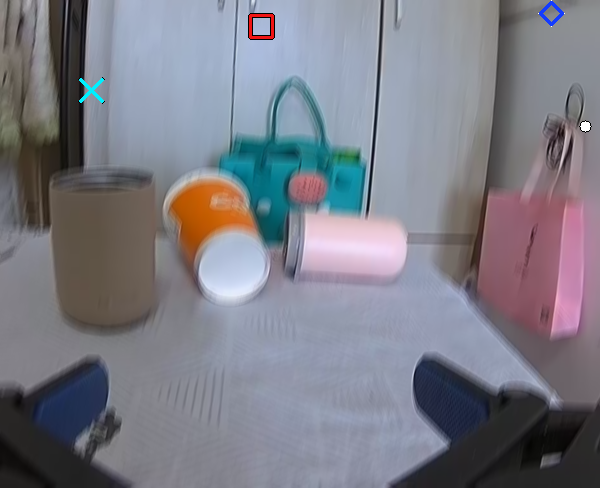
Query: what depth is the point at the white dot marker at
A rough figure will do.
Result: Roughly 85 cm
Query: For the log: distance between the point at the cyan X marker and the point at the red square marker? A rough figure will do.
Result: Roughly 43 cm
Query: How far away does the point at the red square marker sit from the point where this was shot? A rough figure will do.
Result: Roughly 103 cm
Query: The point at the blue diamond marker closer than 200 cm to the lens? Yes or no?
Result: Yes
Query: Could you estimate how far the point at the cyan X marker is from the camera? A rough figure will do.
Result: Roughly 100 cm
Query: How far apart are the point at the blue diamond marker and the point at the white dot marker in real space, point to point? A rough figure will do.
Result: Roughly 32 cm
